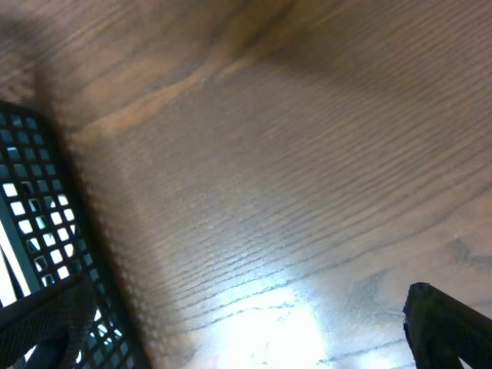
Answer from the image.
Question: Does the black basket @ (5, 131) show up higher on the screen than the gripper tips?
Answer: yes

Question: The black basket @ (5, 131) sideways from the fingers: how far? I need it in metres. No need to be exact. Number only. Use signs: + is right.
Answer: -0.16

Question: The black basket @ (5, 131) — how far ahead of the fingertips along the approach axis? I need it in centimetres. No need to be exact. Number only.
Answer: 14

